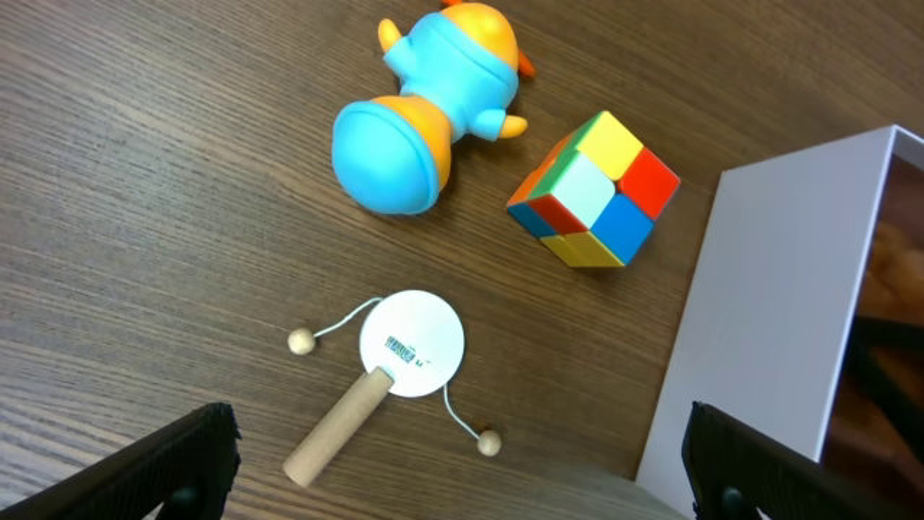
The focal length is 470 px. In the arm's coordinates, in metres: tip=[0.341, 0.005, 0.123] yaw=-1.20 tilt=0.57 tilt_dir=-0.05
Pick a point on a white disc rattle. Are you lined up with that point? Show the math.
White disc rattle: at (412, 337)
Where the gripper would land: (390, 349)
Offset right in the picture ≈ 0.011 m
Offset up in the picture ≈ 0.005 m
Picture right, in the arm's axes = (cos(yaw), sin(yaw)) = (cos(-1.20), sin(-1.20)) = (0.362, -0.932)
Picture up, in the arm's axes = (-sin(yaw), cos(yaw)) = (0.932, 0.362)
Move = offset right · picture right + offset up · picture up = 0.011 · (0.362, -0.932) + 0.005 · (0.932, 0.362) = (0.009, -0.008) m
Target = tip + move = (0.341, 0.005) + (0.009, -0.008) = (0.350, -0.003) m
Distance to move = √(0.009² + (-0.008)²) = 0.012 m
Lined up (within 0.02 m)? 0.012 < 0.02, so yes
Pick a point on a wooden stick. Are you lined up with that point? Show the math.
Wooden stick: at (306, 462)
Where the gripper would land: (390, 349)
Offset right in the picture ≈ -0.035 m
Offset up in the picture ≈ -0.045 m
Picture right, in the arm's axes = (cos(yaw), sin(yaw)) = (cos(-1.20), sin(-1.20)) = (0.362, -0.932)
Picture up, in the arm's axes = (-sin(yaw), cos(yaw)) = (0.932, 0.362)
Move = offset right · picture right + offset up · picture up = -0.035 · (0.362, -0.932) + (-0.045) · (0.932, 0.362) = (-0.055, 0.016) m
Target = tip + move = (0.341, 0.005) + (-0.055, 0.016) = (0.286, 0.021) m
Distance to move = √((-0.055)² + 0.016²) = 0.057 m
Lined up (within 0.02 m)? 0.057 ≥ 0.02, so no
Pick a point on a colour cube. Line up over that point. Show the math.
Colour cube: at (588, 202)
Where the gripper would land: (390, 349)
Offset right in the picture ≈ 0.079 m
Offset up in the picture ≈ 0.066 m
Picture right, in the arm's axes = (cos(yaw), sin(yaw)) = (cos(-1.20), sin(-1.20)) = (0.362, -0.932)
Picture up, in the arm's axes = (-sin(yaw), cos(yaw)) = (0.932, 0.362)
Move = offset right · picture right + offset up · picture up = 0.079 · (0.362, -0.932) + 0.066 · (0.932, 0.362) = (0.090, -0.050) m
Target = tip + move = (0.341, 0.005) + (0.090, -0.050) = (0.431, -0.045) m
Distance to move = √(0.090² + (-0.050)²) = 0.103 m
Lined up before the move (within 0.02 m)? 0.103 ≥ 0.02, so no
